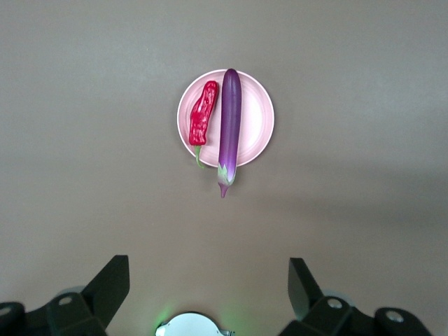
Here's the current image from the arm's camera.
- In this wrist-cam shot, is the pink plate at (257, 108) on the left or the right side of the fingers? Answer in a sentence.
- To grasp the pink plate at (257, 108), the jaws have to slide right.
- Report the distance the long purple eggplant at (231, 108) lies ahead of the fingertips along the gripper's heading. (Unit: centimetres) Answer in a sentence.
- Counting only the direction the gripper points, the long purple eggplant at (231, 108) is ahead of the jaw tips by 37 cm.
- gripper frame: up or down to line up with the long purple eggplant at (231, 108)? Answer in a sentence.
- To aim directly at the long purple eggplant at (231, 108), the end effector must shift, in its own frame, up.
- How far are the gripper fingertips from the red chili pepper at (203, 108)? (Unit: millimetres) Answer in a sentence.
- Distance from the claw tips to the red chili pepper at (203, 108) is estimated at 424 mm.
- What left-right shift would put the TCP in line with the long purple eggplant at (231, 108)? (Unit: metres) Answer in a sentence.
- Measured left/right from the fingertips, the long purple eggplant at (231, 108) sits 0.02 m right.
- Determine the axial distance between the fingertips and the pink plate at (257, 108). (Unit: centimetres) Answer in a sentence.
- The forward distance from the fingertips along the gripper's axis to the pink plate at (257, 108) is 41 cm.
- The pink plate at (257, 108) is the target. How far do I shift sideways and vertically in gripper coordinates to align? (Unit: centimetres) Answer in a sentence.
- To center the pink plate at (257, 108) on the tool axis, the gripper moves 7 cm right and 15 cm up.
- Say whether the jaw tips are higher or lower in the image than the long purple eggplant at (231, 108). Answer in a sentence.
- The jaw tips are lower in the image.
